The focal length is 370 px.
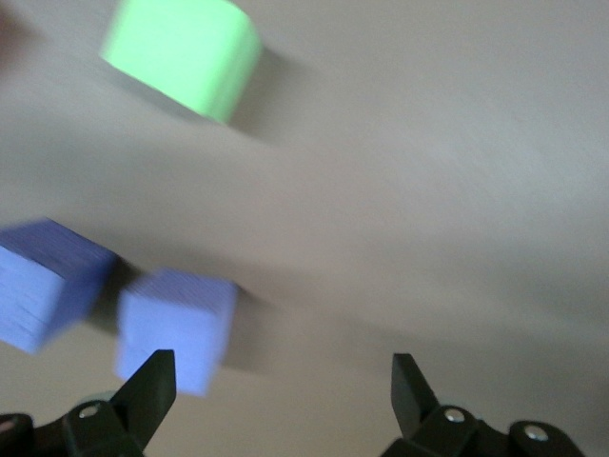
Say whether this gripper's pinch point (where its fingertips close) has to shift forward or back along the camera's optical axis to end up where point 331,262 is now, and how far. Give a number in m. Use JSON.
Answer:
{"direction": "forward", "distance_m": 0.118}

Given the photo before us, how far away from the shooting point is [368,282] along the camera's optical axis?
0.285 meters

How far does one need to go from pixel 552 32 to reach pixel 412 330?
23.3 centimetres

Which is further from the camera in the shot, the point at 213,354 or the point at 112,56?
the point at 213,354

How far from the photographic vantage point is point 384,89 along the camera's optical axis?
25.8cm

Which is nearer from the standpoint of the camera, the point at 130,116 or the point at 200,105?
the point at 200,105

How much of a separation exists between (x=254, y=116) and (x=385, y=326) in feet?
0.616

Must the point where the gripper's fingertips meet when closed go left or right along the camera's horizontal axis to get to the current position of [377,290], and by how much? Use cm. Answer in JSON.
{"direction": "right", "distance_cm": 6.4}

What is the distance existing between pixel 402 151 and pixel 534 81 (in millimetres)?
101

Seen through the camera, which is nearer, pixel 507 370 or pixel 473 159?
pixel 473 159

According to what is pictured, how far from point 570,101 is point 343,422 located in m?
0.299

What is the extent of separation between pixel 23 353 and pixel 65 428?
272 millimetres

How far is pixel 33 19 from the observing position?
0.254m

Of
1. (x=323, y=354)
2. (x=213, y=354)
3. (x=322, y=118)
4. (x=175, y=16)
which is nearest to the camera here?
(x=175, y=16)

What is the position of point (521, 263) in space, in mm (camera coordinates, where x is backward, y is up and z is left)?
(-280, -23, -164)

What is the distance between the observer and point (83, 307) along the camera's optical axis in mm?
282

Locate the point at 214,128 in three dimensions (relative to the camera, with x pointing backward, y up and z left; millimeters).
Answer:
(-266, 75, 67)

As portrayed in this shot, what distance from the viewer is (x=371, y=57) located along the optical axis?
0.254m

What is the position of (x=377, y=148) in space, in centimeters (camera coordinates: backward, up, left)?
(-26.6, 6.1, -5.0)

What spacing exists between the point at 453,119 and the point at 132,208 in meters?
0.244

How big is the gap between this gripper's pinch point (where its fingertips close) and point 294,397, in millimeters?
159

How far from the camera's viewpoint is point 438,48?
252 millimetres

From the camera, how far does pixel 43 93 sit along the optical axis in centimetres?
26.3

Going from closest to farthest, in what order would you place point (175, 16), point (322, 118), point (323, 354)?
1. point (175, 16)
2. point (322, 118)
3. point (323, 354)

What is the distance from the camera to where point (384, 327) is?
11.47 inches

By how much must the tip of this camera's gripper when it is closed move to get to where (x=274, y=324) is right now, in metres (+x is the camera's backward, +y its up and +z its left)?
(-0.129, -0.010, 0.016)

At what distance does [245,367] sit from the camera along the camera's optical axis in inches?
11.84
